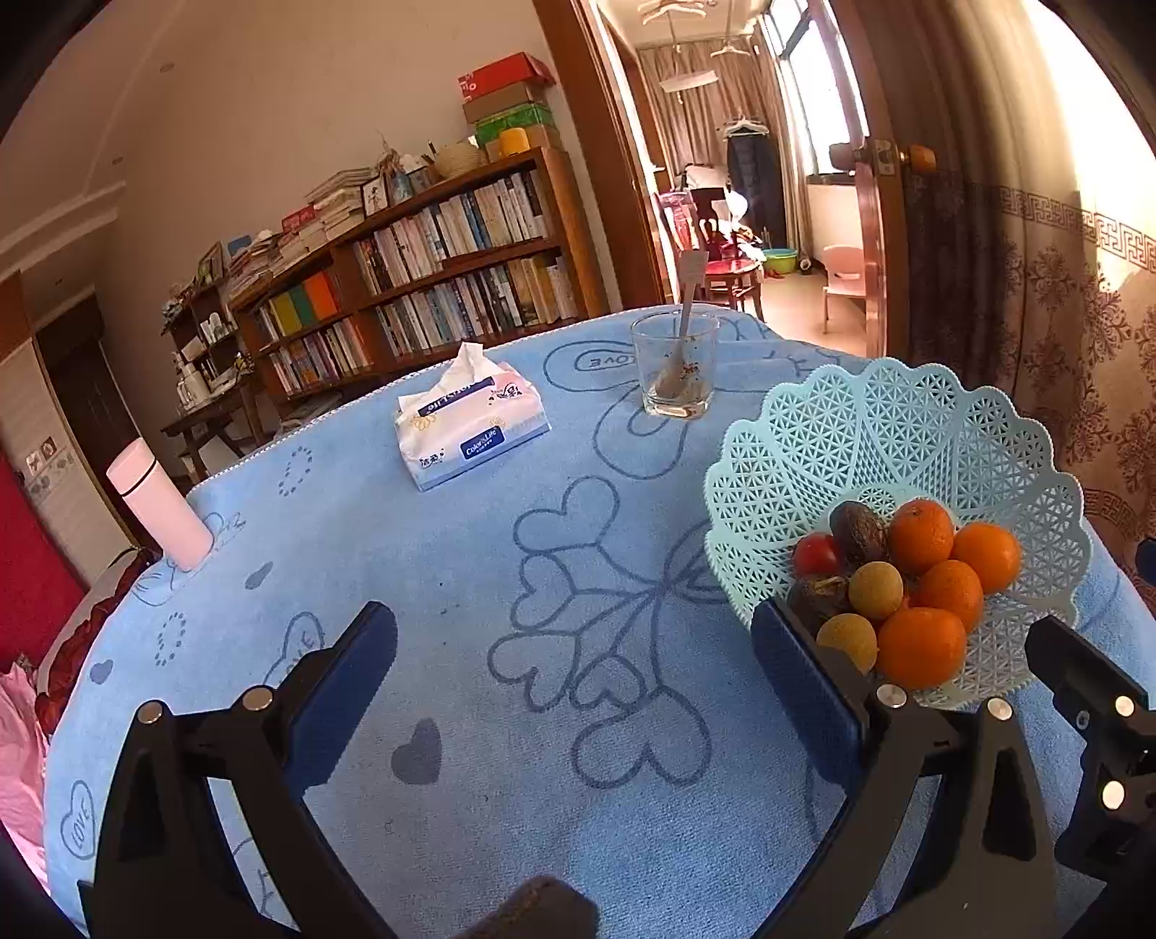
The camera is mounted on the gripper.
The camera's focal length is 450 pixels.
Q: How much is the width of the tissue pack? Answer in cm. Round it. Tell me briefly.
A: 12 centimetres or so.
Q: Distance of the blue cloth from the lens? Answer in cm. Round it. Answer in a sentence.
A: That's 19 centimetres.
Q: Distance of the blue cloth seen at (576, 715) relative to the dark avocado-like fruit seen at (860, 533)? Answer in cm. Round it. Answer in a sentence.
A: The distance is about 16 centimetres.
